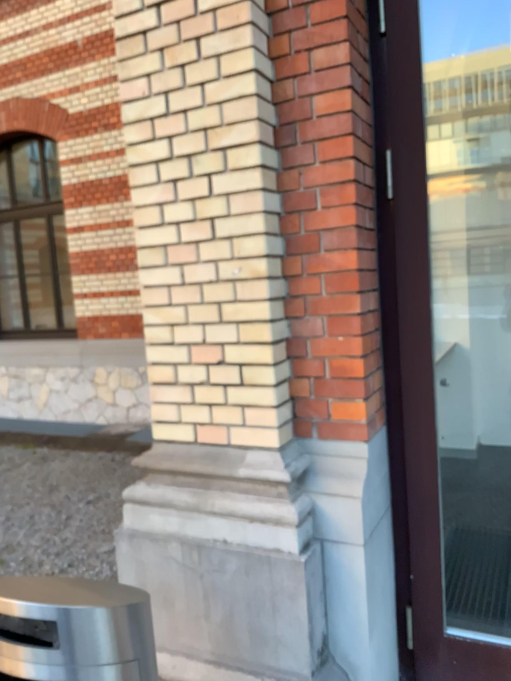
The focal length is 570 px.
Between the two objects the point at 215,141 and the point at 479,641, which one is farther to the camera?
the point at 479,641

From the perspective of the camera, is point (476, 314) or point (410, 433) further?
point (476, 314)

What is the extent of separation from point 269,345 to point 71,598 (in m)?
0.92

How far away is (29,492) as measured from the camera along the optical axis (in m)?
4.67

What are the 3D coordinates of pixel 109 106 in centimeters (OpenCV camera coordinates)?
(-51, -80, 203)

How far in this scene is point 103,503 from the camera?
4.45 metres

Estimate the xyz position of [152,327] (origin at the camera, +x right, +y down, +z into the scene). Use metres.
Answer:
(-0.37, -0.02, 2.06)

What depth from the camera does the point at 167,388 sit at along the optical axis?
2.07 metres

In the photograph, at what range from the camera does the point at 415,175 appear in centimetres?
195

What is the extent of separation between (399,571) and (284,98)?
67.1 inches

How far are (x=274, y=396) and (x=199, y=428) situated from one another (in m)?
0.31

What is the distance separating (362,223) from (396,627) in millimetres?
1491

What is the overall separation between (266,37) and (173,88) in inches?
13.4

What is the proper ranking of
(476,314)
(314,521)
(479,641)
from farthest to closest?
(476,314) → (479,641) → (314,521)

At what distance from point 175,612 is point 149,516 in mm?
339

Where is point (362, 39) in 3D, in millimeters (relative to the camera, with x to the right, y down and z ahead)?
(350, -954, 1868)

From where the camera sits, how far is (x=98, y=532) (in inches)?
157

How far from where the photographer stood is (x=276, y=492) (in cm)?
184

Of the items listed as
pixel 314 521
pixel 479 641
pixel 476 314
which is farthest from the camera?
pixel 476 314

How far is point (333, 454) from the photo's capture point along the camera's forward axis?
1.88m

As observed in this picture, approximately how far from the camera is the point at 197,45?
6.04 ft

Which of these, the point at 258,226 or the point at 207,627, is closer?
the point at 258,226

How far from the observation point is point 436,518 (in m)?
2.09
